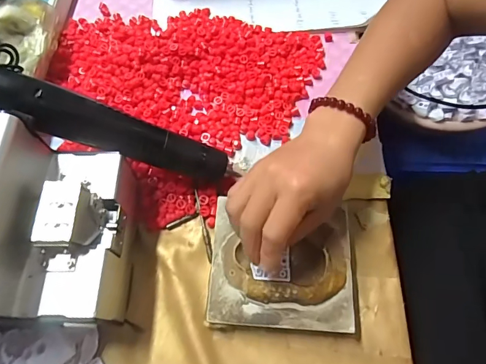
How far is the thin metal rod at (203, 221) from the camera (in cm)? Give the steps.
Opposite edges: (195, 189), (211, 259)
Actual size ~ 6.7 cm
Apparent size = sqrt((211 - 195)**2 + (259 - 189)**2) = 72 px
Focal length ~ 400 px
Distance from the camera = focal length * actual size / apparent size = 400 * 6.7 / 72 = 37.2 cm
